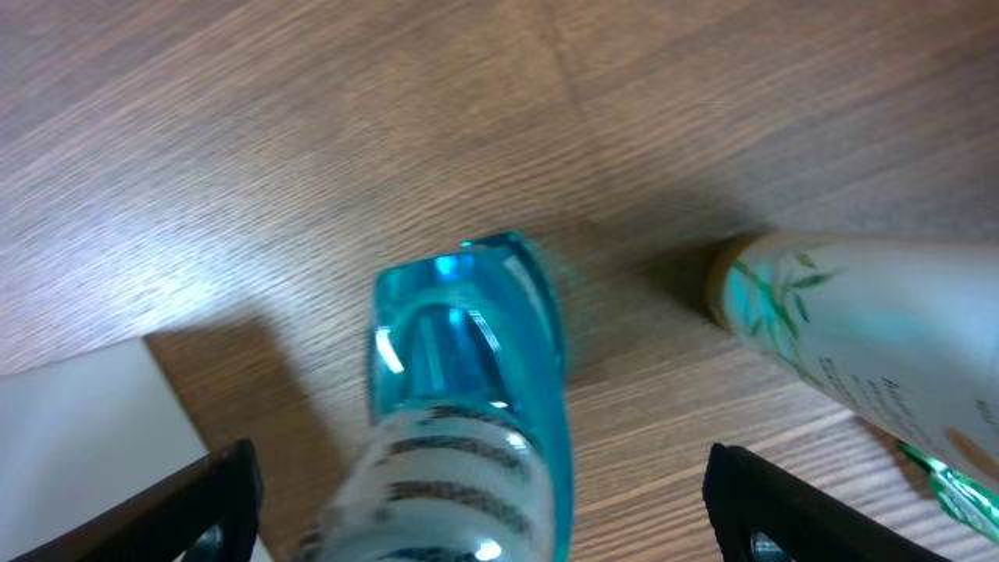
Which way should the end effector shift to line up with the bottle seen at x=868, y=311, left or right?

right

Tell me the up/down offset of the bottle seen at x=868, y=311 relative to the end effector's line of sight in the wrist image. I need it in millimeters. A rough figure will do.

up 20 mm

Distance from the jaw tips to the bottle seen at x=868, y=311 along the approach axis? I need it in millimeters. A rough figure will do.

25 mm

